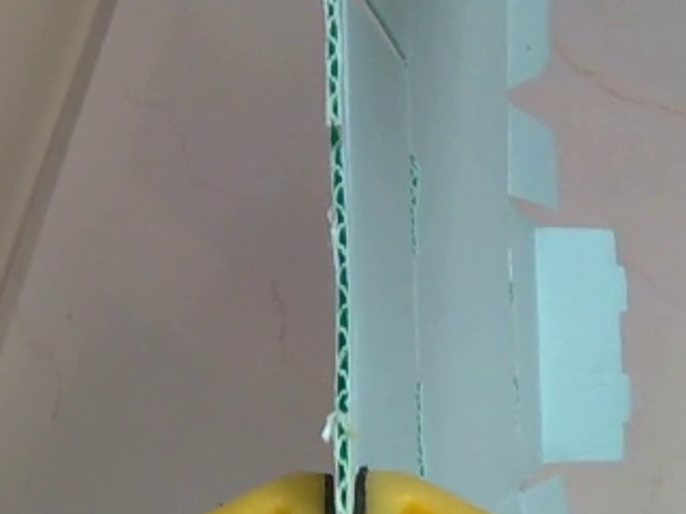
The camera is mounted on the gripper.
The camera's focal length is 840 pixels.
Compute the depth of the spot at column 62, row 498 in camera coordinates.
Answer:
53.7cm
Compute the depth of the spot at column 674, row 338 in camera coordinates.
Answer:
44.2cm
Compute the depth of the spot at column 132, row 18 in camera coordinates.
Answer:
74.4cm
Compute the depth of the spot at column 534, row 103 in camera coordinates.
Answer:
54.1cm
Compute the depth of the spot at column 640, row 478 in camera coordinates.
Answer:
41.8cm
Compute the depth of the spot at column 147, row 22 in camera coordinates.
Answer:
73.3cm
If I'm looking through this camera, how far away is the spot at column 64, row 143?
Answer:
70.4cm
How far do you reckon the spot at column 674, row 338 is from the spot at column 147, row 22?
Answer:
51.9cm
